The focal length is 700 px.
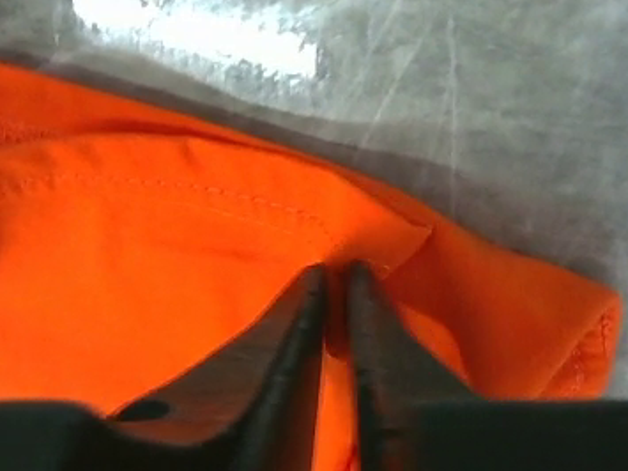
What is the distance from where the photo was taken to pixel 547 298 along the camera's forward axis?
0.149m

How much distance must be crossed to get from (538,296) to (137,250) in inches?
4.03

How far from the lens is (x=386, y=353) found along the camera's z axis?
9.7cm

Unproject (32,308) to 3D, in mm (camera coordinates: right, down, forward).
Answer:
(-81, 21, 208)

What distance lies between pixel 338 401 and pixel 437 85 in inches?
3.27

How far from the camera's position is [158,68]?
0.164m

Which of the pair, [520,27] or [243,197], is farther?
[243,197]

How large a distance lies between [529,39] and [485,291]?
5.4 cm

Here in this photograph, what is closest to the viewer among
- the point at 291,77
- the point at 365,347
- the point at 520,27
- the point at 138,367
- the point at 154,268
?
the point at 365,347

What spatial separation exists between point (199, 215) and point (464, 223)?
0.214ft

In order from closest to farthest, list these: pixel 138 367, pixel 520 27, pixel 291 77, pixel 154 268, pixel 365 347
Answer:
pixel 365 347 < pixel 520 27 < pixel 291 77 < pixel 154 268 < pixel 138 367

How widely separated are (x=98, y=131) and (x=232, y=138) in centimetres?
3.5

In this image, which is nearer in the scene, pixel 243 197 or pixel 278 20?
pixel 278 20

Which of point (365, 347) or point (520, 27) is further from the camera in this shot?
point (520, 27)

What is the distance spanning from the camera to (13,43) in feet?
0.569

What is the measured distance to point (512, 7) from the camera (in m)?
0.131

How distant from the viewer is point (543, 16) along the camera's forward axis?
0.130 metres

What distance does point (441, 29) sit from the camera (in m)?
0.138

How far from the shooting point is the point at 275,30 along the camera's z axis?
0.491 feet

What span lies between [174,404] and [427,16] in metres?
0.093

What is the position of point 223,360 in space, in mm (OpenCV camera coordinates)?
(-12, 17, 97)

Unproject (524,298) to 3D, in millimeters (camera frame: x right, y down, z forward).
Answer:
(46, 14, 149)

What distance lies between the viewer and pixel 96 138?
173 millimetres
